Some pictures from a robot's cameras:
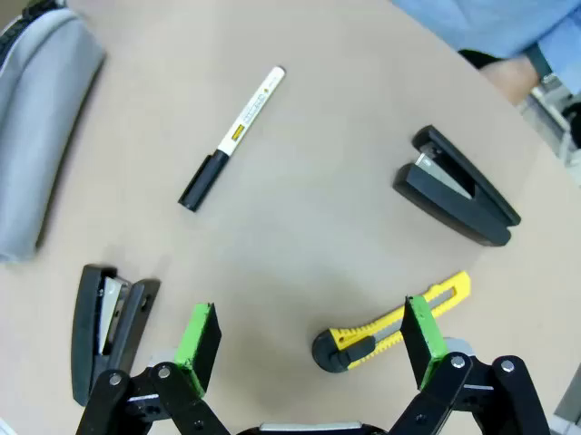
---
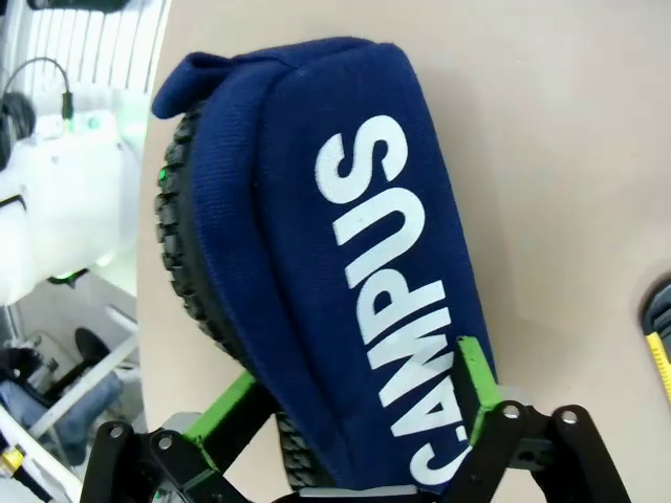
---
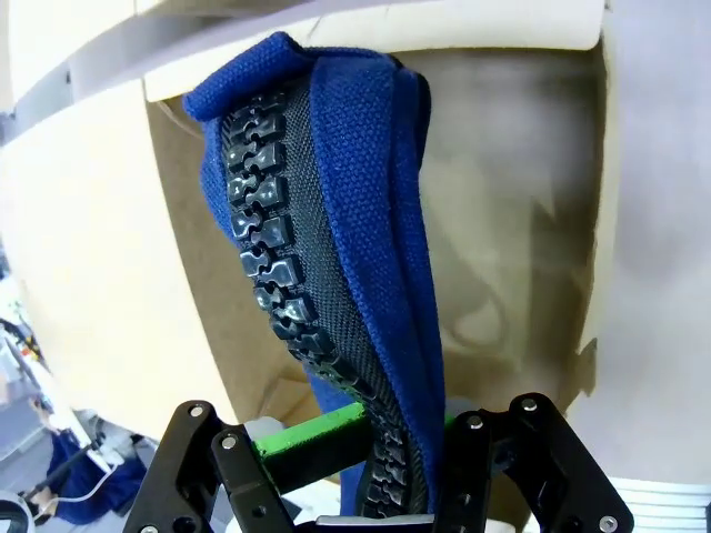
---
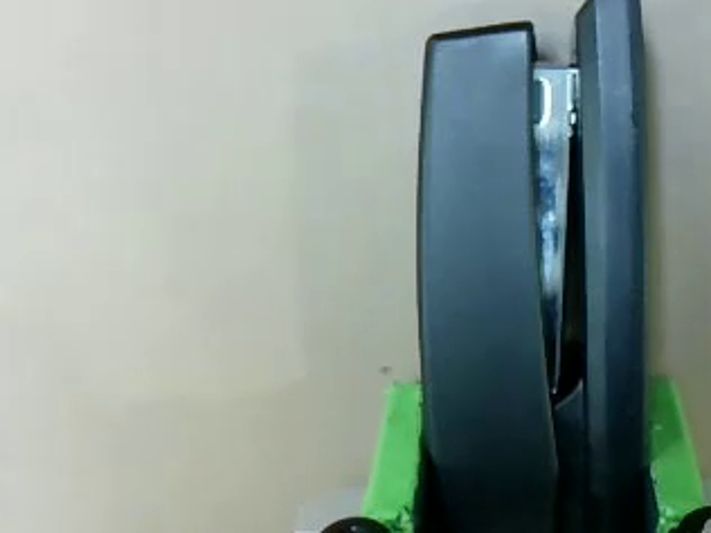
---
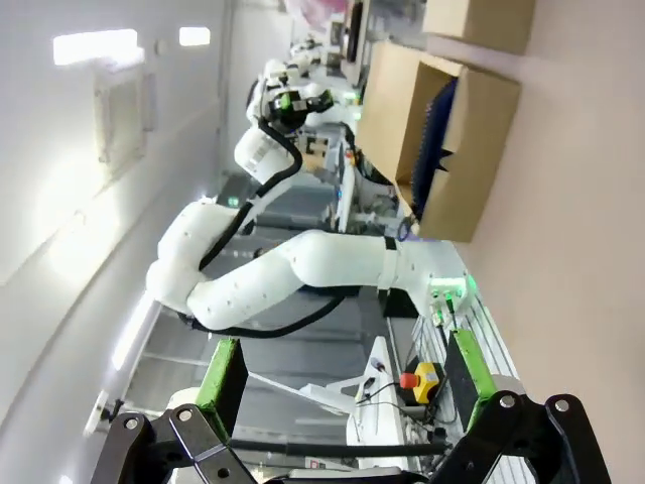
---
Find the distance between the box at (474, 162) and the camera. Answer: approx. 0.433m
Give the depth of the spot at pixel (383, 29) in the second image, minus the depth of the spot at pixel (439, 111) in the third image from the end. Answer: -0.051m
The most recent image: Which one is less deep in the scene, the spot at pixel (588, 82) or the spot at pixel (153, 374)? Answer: the spot at pixel (588, 82)
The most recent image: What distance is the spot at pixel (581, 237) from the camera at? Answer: approx. 0.281m
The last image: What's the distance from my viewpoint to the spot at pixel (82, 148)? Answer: approx. 2.051m
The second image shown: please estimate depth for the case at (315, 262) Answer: approx. 0.106m
